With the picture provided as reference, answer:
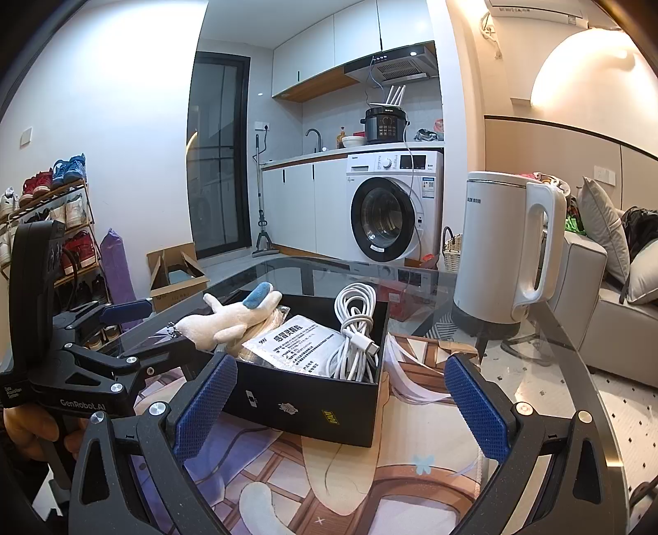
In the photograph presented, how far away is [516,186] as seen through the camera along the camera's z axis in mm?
265

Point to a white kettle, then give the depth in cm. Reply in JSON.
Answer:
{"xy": [506, 247], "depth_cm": 30.0}

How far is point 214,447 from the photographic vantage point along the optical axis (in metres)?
0.160

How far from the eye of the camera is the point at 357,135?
1.668 m

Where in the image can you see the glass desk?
[546,370]

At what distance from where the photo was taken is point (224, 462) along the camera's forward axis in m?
0.148

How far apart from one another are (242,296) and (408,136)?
1555 millimetres

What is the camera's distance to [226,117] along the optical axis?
1830 mm

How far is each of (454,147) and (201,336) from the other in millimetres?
1328

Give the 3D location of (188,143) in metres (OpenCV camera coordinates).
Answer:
(-1.359, -1.254, 1.675)

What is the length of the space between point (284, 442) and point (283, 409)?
0.114 feet

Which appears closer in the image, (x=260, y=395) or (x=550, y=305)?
(x=260, y=395)

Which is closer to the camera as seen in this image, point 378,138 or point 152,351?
point 152,351

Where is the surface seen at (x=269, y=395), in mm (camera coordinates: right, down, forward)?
(-53, 81, 169)

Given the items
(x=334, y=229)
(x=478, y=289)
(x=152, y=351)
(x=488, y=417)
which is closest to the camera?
(x=488, y=417)

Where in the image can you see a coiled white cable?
(353,329)

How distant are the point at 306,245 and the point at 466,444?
2.047 m

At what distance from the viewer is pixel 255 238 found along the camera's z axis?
95.31 inches

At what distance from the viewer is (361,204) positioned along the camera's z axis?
1459 millimetres

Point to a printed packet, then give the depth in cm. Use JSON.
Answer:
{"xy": [296, 345], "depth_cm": 19.6}

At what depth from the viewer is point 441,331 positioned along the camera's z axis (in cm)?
33.0
